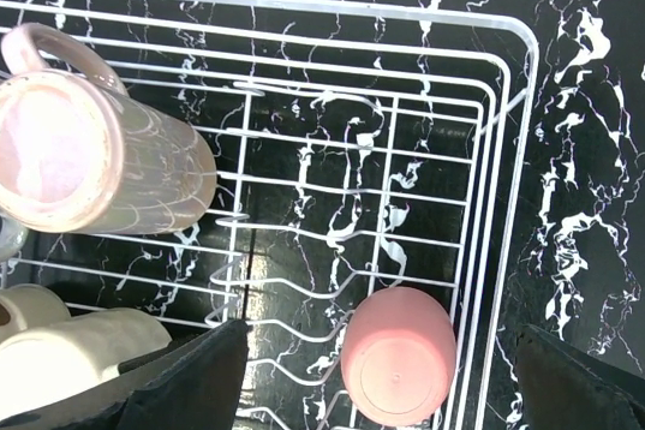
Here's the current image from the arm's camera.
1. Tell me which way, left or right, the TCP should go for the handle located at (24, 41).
Left.
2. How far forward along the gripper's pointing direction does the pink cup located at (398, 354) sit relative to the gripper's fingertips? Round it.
4cm.
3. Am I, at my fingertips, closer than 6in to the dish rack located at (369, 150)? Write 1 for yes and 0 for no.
0
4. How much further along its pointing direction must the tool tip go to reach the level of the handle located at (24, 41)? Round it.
18cm.
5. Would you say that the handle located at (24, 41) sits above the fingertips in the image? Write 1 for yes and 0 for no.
1.
